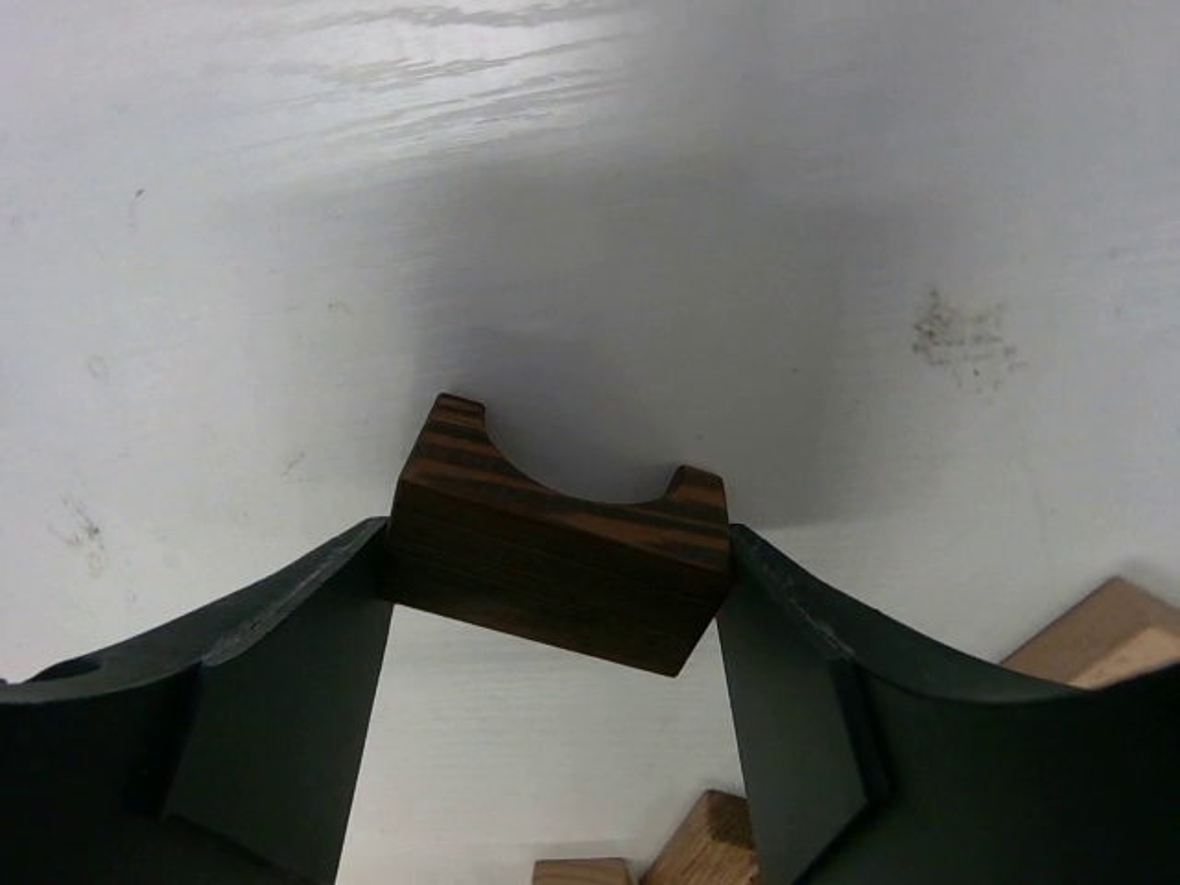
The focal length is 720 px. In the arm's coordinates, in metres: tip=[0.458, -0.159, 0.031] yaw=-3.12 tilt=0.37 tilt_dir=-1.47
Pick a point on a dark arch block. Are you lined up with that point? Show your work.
Dark arch block: pixel (561, 563)
Going straight down, the gripper lands at: (556, 535)
Offset right in the image ≈ 0.002 m
Offset up in the image ≈ 0.010 m (measured in the arm's xy plane; from this camera angle, the point appears below the landing spot)
Image right, in the arm's axes = (cos(yaw), sin(yaw)) = (cos(-3.12), sin(-3.12)) = (-1.000, -0.022)
Image up, in the arm's axes = (-sin(yaw), cos(yaw)) = (0.022, -1.000)
Move = offset right × image right + offset up × image up = 0.002 × (-1.000, -0.022) + 0.010 × (0.022, -1.000) = (-0.002, -0.010) m
New position = tip + move = (0.458, -0.159) + (-0.002, -0.010) = (0.456, -0.169) m
Distance to move = √((-0.002)² + (-0.010)²) = 0.010 m
Lined up (within 0.02 m)? 0.010 < 0.02, so yes
